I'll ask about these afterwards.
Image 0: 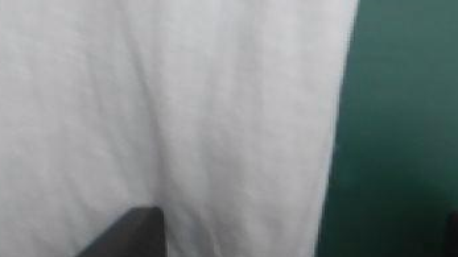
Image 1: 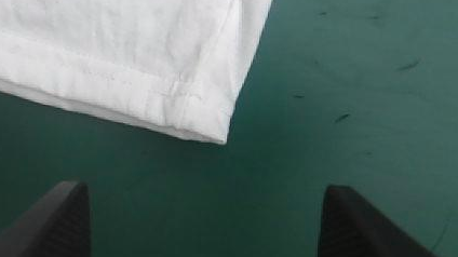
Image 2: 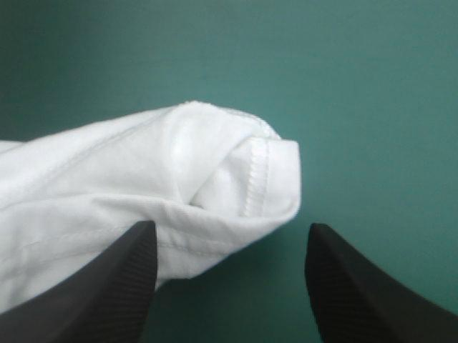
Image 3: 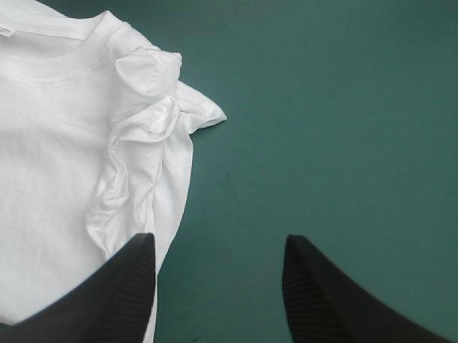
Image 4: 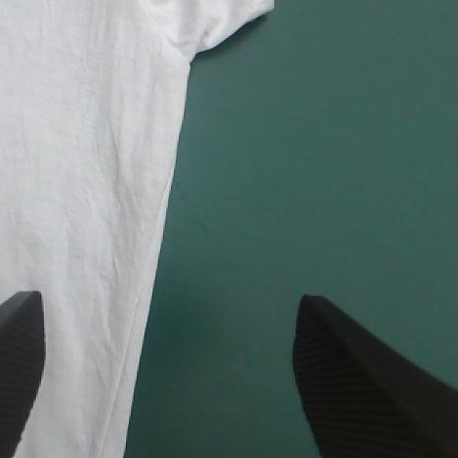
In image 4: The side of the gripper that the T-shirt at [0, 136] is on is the left.
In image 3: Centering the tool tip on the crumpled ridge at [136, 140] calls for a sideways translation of 0.070 meters left.
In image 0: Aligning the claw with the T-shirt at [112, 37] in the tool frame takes 0.034 meters left and 0.040 meters up.
